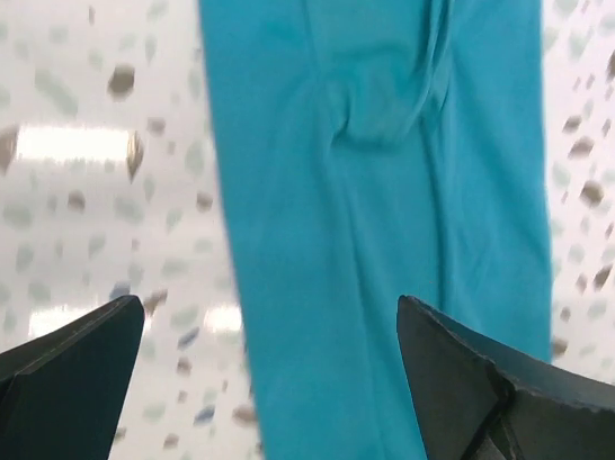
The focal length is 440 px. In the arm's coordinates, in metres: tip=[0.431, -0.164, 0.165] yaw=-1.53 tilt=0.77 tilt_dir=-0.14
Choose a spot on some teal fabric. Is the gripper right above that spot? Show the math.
Teal fabric: at (376, 100)
Spot straight below the gripper: (239, 250)
Gap right in the picture ≈ 0.094 m
Gap up in the picture ≈ 0.101 m
Picture right, in the arm's axes = (cos(yaw), sin(yaw)) = (cos(-1.53), sin(-1.53)) = (0.041, -0.999)
Picture up, in the arm's axes = (-sin(yaw), cos(yaw)) = (0.999, 0.041)
Move = gap right * picture right + gap up * picture up = 0.094 * (0.041, -0.999) + 0.101 * (0.999, 0.041) = (0.105, -0.090) m
Target = tip + move = (0.431, -0.164) + (0.105, -0.090) = (0.536, -0.254) m
Length of the move = sqrt(0.105^2 + (-0.090)^2) = 0.138 m
Lined up (within 0.02 m)? 0.138 >= 0.02, so no
